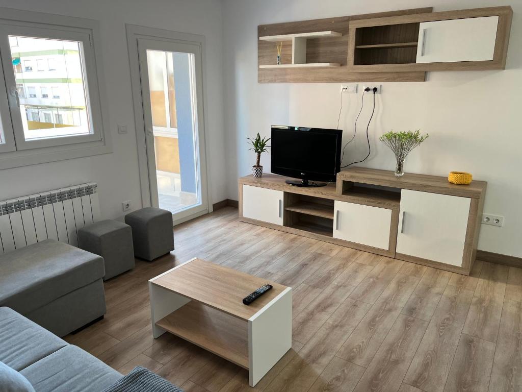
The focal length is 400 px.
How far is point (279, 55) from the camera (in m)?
4.414
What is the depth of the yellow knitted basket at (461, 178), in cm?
338.9
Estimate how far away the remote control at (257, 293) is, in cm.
228.9
